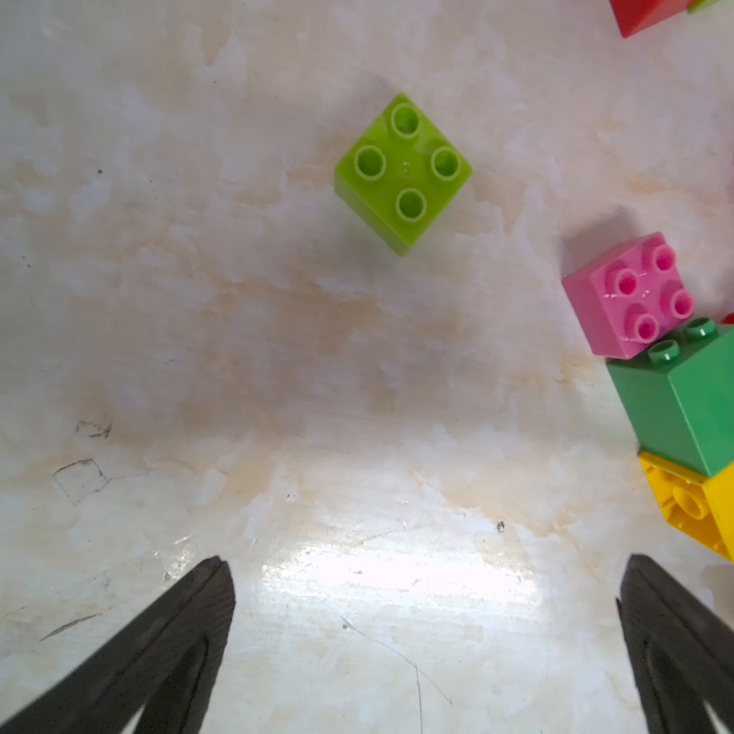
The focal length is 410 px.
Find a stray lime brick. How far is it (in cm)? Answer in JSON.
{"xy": [400, 174], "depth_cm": 12.3}
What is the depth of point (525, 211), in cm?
15.3
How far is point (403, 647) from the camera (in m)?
0.152
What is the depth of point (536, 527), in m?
0.161
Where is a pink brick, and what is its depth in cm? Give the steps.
Pixel: (629, 296)
Edge pixels: (610, 250), (652, 342)
Size in pixels = sqrt((652 - 610)^2 + (342 - 250)^2) = 101 px
True size: about 3.3 cm
Depth = focal length * true size / size in pixels = 410 * 3.3 / 101 = 13.4 cm
